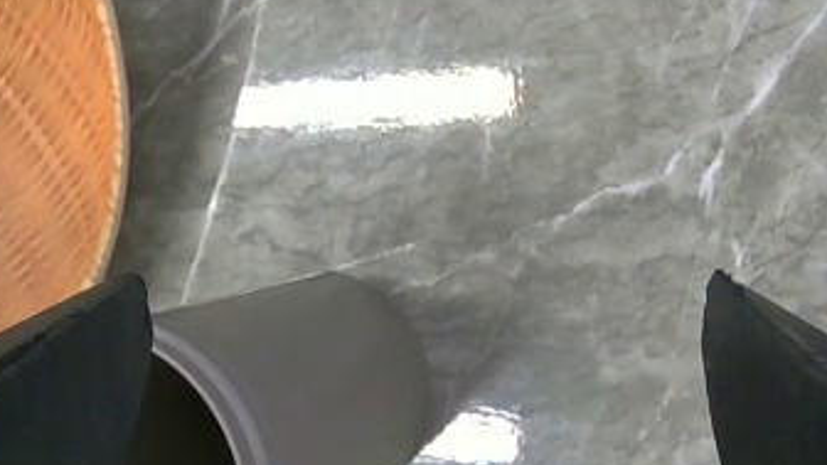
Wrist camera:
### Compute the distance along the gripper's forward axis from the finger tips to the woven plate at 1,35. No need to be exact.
28cm

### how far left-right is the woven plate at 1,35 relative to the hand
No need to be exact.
22cm left

